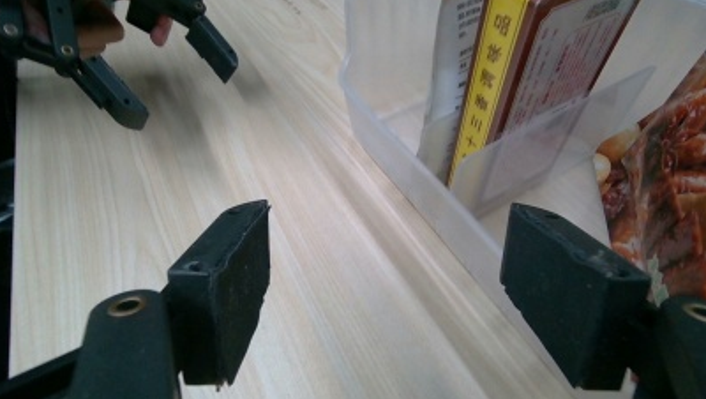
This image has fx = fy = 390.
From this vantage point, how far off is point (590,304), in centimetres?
It's about 7.0 cm away.
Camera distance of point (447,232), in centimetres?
Roughly 19.2 cm.
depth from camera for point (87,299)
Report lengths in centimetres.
Roughly 20.3 cm.
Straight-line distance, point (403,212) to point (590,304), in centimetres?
The distance is about 15.7 cm.
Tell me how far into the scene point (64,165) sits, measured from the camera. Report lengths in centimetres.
Its depth is about 27.0 cm.
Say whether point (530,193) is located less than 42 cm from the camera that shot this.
Yes.
